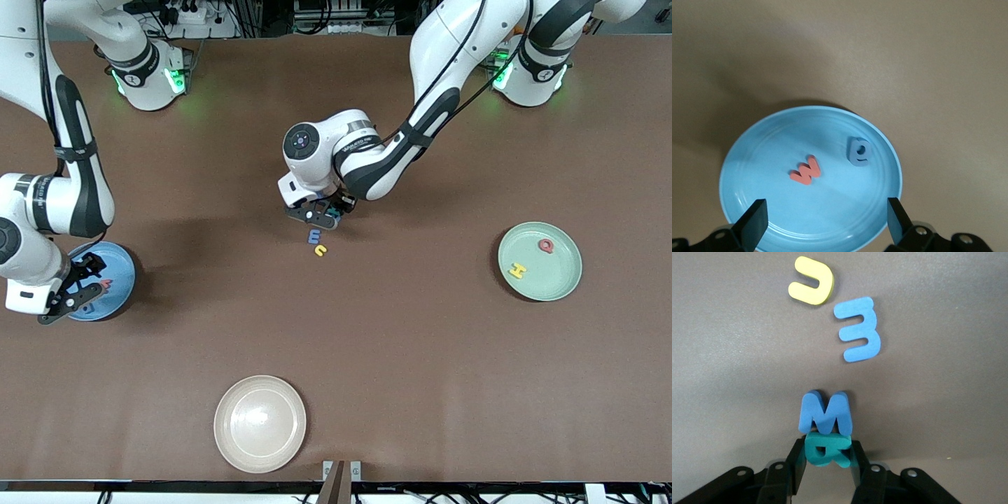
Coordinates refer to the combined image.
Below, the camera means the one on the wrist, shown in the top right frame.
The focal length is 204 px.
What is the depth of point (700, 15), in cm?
18.1
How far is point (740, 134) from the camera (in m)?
0.22
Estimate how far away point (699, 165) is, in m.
0.22
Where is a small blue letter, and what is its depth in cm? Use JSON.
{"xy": [858, 152], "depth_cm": 23.1}
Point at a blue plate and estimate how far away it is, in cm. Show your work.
Position in the image: (766, 146)
Edges: (719, 178), (902, 178)
Apparent size = 902 - 719 = 183 px
Physical size ≈ 19.1 cm
Distance from the camera = focal length · physical size / apparent size = 204 · 19.1 / 183 = 21.3 cm
